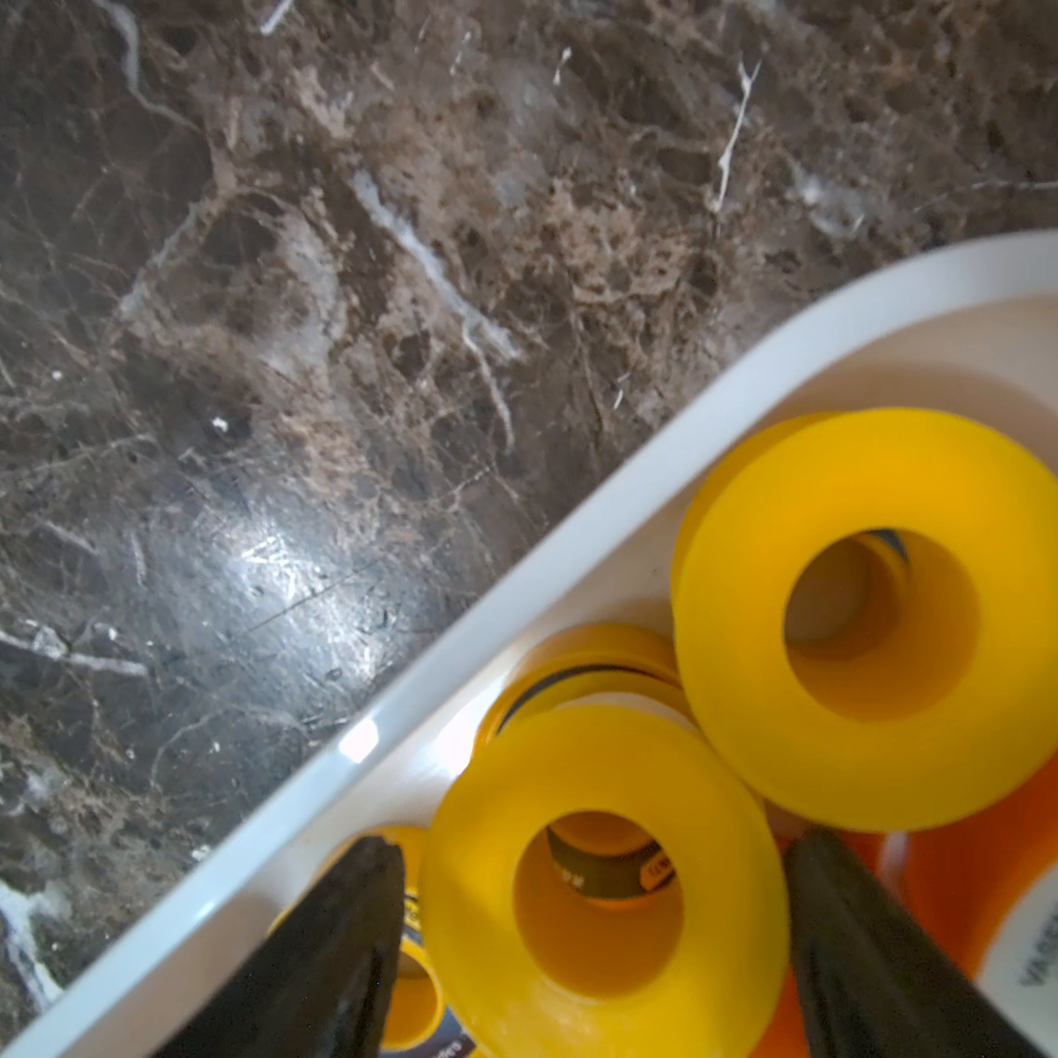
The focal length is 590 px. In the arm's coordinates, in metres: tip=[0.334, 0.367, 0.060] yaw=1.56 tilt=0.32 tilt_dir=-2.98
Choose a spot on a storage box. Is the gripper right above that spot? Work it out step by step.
Storage box: pixel (574, 535)
Where the gripper would land: (607, 723)
Gap right in the picture: about -0.002 m
Gap up in the picture: about 0.054 m
Picture right, in the arm's axes = (cos(yaw), sin(yaw)) = (cos(1.56), sin(1.56)) = (0.011, 1.000)
Picture up, in the arm's axes = (-sin(yaw), cos(yaw)) = (-1.000, 0.011)
Move = gap right * picture right + gap up * picture up = -0.002 * (0.011, 1.000) + 0.054 * (-1.000, 0.011) = (-0.054, -0.001) m
New position = tip + move = (0.334, 0.367) + (-0.054, -0.001) = (0.280, 0.366) m
Length of the move = sqrt((-0.054)^2 + (-0.001)^2) = 0.054 m
Lined up (within 0.02 m)? 0.054 >= 0.02, so no
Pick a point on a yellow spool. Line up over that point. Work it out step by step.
Yellow spool: pixel (733, 897)
Where the gripper would land: (607, 723)
Gap right in the picture: about 0.022 m
Gap up in the picture: about -0.001 m
Picture right, in the arm's axes = (cos(yaw), sin(yaw)) = (cos(1.56), sin(1.56)) = (0.011, 1.000)
Picture up, in the arm's axes = (-sin(yaw), cos(yaw)) = (-1.000, 0.011)
Move = gap right * picture right + gap up * picture up = 0.022 * (0.011, 1.000) + (-0.001) * (-1.000, 0.011) = (0.001, 0.022) m
New position = tip + move = (0.334, 0.367) + (0.001, 0.022) = (0.335, 0.389) m
Length of the move = sqrt(0.001^2 + 0.022^2) = 0.022 m
Already lined up (within 0.02 m)? 0.022 >= 0.02, so no
